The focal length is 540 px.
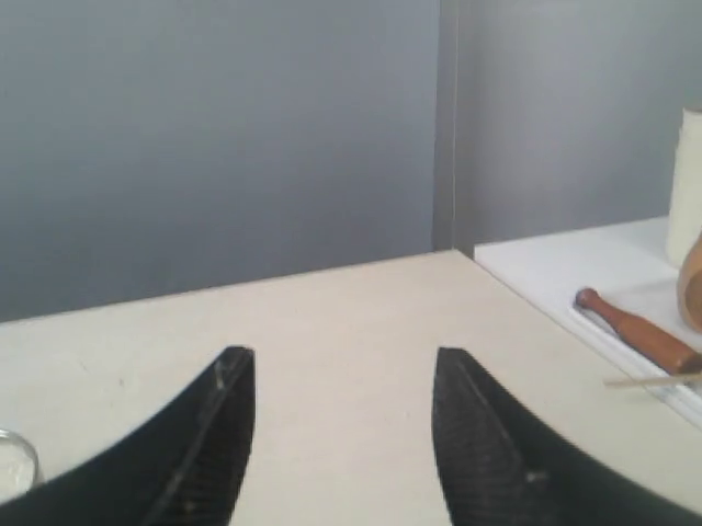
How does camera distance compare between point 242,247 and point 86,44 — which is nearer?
point 86,44

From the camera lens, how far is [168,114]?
0.837 metres

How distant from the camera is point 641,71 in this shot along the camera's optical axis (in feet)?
3.527

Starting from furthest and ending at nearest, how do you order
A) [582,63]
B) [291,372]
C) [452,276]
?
[582,63]
[452,276]
[291,372]

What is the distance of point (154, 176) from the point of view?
861mm

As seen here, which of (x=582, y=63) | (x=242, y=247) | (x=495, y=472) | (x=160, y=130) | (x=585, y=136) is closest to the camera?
(x=495, y=472)

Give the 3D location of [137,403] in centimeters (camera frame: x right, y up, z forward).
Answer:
(-18.9, -14.7, 48.7)

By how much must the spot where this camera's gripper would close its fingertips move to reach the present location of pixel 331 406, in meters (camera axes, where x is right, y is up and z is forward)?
(-0.015, -0.112, 0.351)

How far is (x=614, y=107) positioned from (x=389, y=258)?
54.6cm

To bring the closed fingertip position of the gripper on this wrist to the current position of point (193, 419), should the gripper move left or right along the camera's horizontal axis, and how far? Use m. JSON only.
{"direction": "left", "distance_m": 0.024}

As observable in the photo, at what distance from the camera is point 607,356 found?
516 millimetres

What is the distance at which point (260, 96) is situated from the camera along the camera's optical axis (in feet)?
2.872

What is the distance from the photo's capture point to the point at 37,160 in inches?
31.48

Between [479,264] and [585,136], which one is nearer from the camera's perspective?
[479,264]

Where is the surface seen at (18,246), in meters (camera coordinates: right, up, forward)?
(-0.505, -0.009, 0.831)

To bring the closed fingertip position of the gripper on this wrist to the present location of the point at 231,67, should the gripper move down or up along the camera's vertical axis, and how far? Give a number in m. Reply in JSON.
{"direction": "up", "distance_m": 0.301}

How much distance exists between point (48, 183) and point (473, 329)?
0.653 m

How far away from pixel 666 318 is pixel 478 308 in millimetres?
187

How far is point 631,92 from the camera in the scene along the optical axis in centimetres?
109.2

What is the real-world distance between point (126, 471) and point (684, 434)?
0.467 metres

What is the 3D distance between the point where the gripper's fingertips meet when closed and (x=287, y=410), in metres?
0.371

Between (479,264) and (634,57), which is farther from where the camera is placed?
(634,57)

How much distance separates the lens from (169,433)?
8.0 centimetres

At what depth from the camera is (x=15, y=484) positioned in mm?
330

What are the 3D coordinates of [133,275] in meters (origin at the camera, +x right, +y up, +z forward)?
(-0.360, -0.059, 0.904)

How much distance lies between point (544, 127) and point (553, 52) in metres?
0.141

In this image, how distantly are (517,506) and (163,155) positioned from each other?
86.1 centimetres
